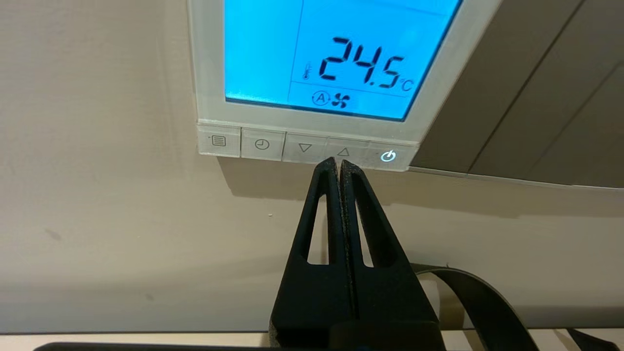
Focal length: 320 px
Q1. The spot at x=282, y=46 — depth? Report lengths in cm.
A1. About 9.4 centimetres from the camera.

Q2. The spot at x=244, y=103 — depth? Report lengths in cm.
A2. About 10.6 centimetres from the camera.

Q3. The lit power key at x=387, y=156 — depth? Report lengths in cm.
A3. About 12.7 centimetres from the camera.

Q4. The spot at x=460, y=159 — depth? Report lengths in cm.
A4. About 13.4 centimetres from the camera.

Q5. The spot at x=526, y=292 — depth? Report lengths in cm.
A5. About 28.5 centimetres from the camera.

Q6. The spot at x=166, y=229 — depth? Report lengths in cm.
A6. About 18.3 centimetres from the camera.

